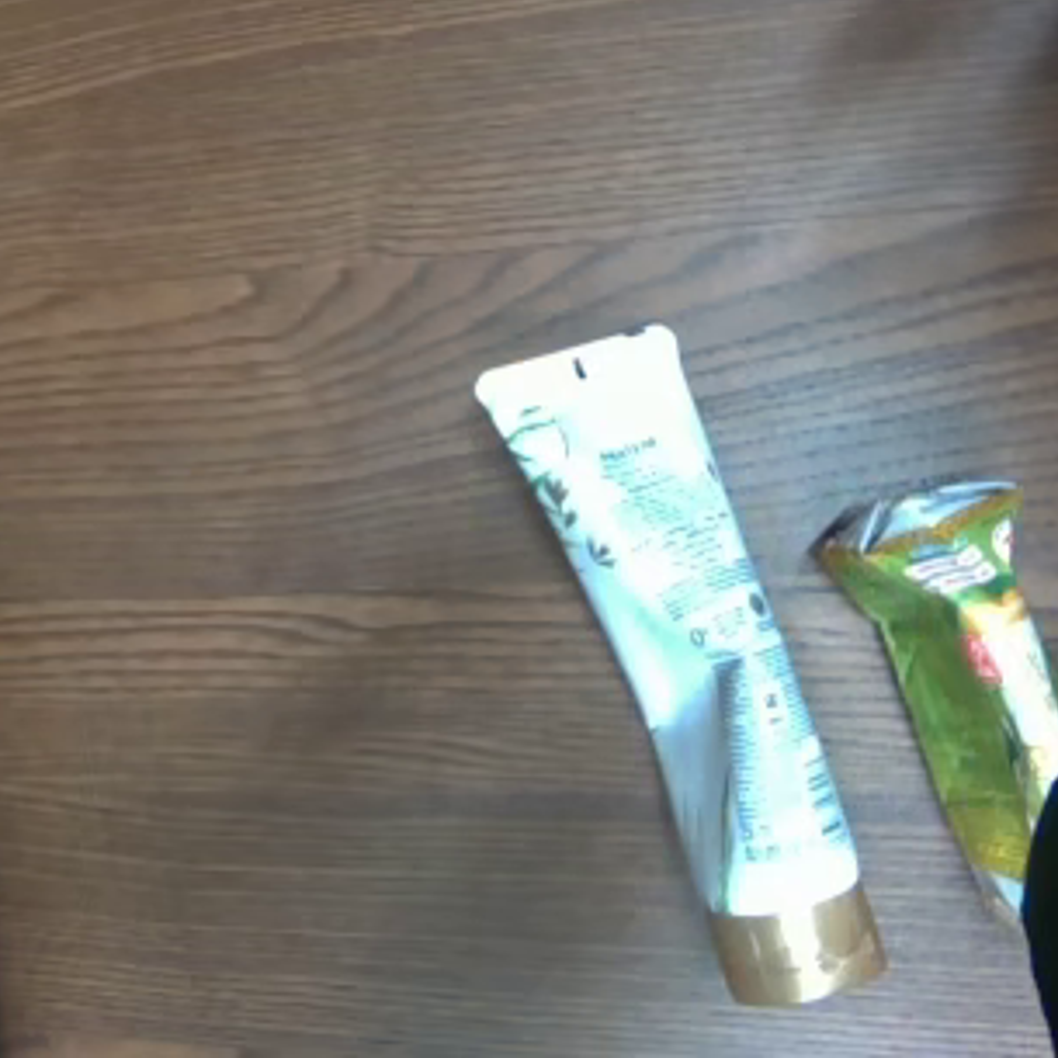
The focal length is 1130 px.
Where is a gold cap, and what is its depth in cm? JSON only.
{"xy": [803, 955], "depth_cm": 32.5}
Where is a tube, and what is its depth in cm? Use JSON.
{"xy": [594, 411], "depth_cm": 37.4}
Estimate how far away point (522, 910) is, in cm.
38.9
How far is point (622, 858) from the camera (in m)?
0.383
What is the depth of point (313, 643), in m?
0.414
